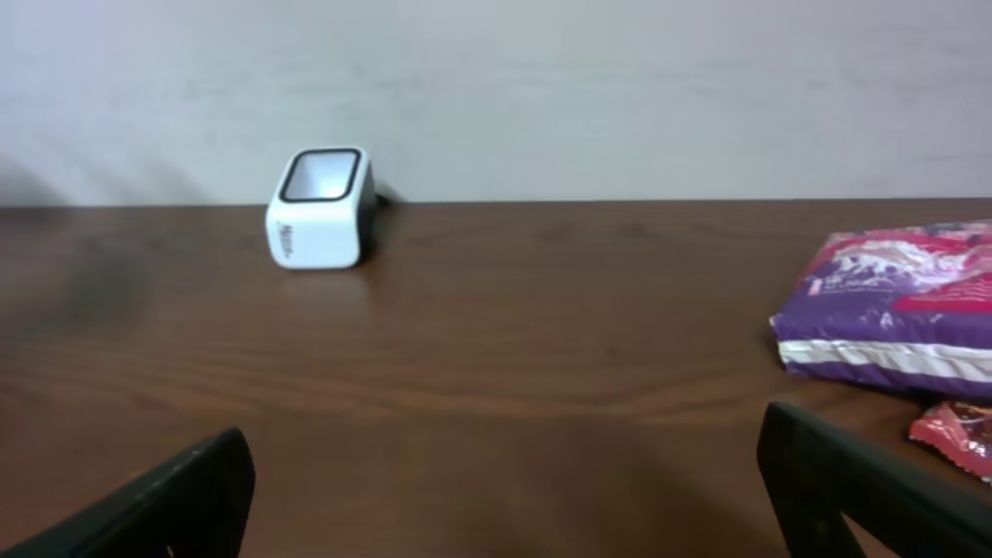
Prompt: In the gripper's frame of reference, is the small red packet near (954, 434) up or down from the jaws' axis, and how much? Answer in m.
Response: 0.121 m down

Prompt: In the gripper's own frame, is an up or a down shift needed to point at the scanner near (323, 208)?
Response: down

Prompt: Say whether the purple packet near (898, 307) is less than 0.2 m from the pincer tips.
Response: no

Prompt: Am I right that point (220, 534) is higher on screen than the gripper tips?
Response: no

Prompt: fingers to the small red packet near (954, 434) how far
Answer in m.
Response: 0.314 m

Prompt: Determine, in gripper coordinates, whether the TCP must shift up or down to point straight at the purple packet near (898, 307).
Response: down

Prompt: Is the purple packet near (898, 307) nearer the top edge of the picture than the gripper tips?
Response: yes

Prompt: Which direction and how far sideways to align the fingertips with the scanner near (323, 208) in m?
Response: 0.159 m to the left

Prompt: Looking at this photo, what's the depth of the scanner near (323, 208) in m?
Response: 0.466 m

